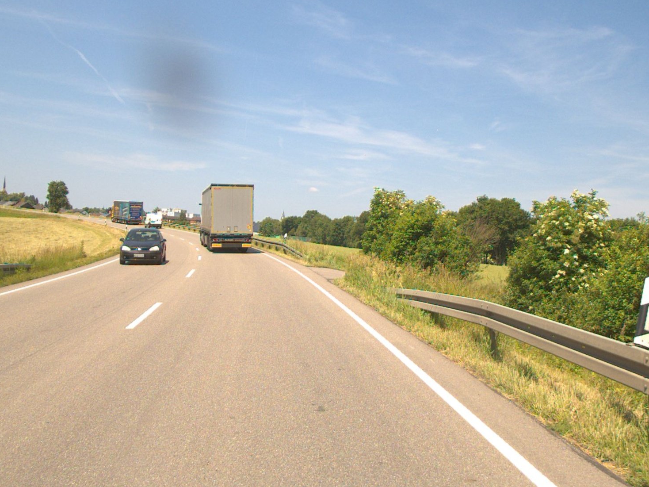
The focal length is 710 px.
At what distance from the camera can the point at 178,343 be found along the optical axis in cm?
969

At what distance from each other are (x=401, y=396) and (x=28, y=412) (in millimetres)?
3312

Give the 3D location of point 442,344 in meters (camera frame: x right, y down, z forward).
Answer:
(1.58, 1.29, 9.64)

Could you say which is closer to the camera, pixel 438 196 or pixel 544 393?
pixel 544 393

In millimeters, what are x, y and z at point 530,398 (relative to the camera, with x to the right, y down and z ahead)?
(1913, 1373, 6711)

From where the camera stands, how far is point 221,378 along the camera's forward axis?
755 centimetres

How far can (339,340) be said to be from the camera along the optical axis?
10137mm

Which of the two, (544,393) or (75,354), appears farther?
(75,354)

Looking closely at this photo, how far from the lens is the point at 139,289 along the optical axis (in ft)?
59.8

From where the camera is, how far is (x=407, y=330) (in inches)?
441

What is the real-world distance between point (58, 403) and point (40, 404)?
0.20 meters

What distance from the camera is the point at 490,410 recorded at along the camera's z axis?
245 inches

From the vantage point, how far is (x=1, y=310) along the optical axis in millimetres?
13383

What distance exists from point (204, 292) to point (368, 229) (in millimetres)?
19317

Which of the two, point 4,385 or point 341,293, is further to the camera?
point 341,293

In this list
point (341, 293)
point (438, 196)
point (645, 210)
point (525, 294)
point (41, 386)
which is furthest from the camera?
point (438, 196)

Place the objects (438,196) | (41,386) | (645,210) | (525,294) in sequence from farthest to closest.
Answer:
1. (438,196)
2. (525,294)
3. (645,210)
4. (41,386)

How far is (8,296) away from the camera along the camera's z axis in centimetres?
1628

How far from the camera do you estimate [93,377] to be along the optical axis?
749 centimetres

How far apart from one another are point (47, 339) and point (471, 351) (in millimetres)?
5796

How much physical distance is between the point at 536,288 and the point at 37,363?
14010 mm

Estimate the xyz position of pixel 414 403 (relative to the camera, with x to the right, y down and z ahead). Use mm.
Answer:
(809, 1376, 6481)

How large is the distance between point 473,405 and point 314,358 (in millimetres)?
2635
